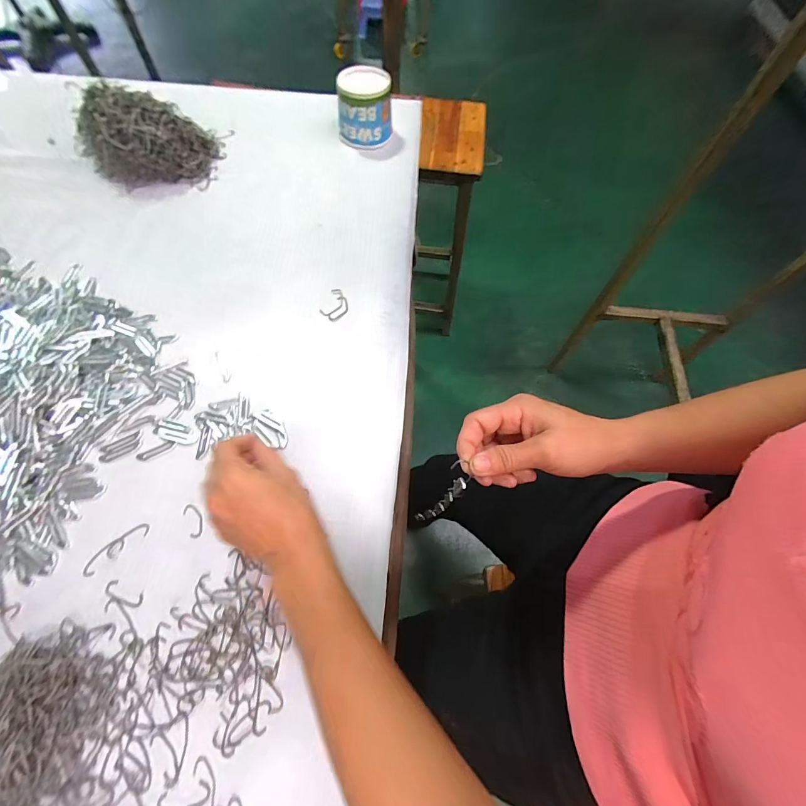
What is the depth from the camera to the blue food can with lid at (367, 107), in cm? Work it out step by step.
Opposite edges: (362, 65), (365, 150)
Physical size across the view ≈ 13.4 cm
Apparent size = √((365 − 362)² + (150 − 65)²) = 85 px
Focal length ≈ 380 px
Distance from the camera = focal length × physical size / apparent size = 380 × 13.4 / 85 = 59.9 cm
